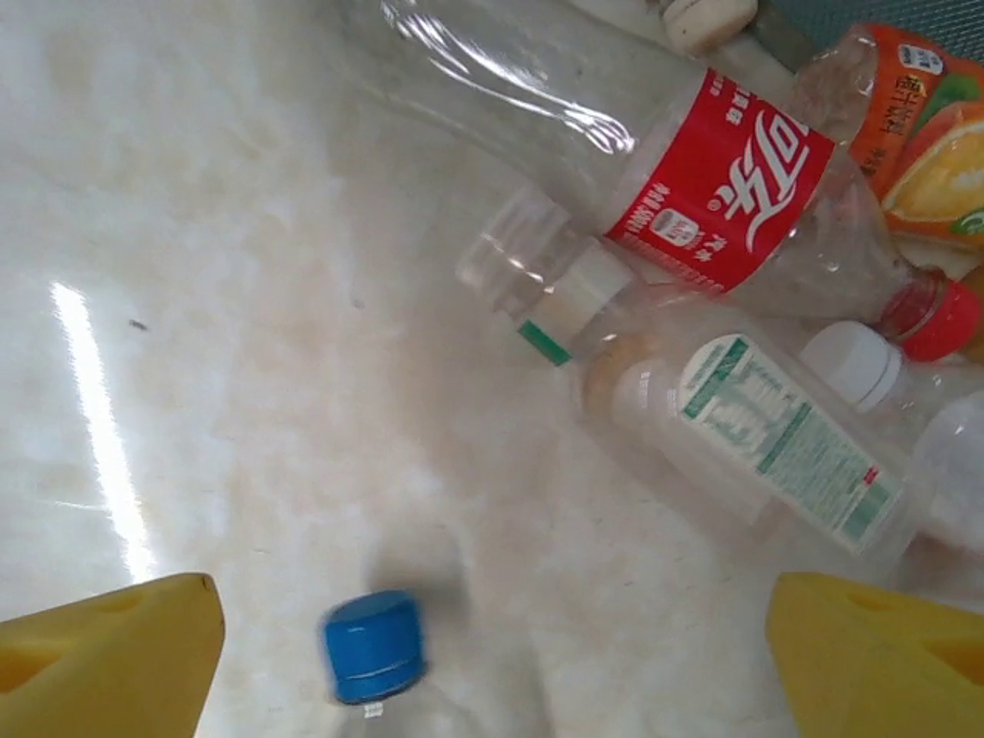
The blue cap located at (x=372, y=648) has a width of 2.7 cm.
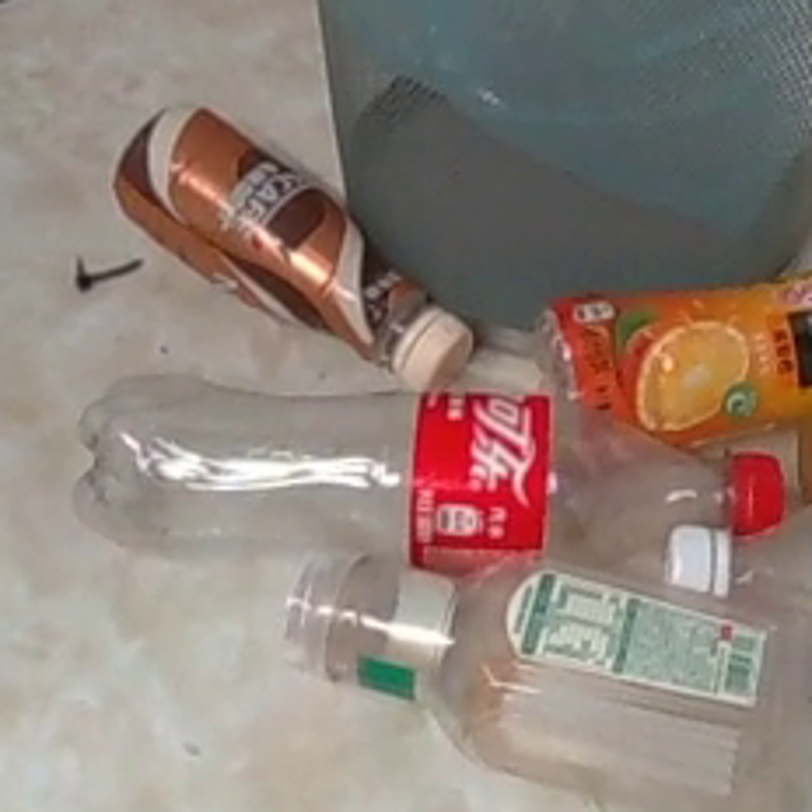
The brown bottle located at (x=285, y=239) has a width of 5.5 cm.
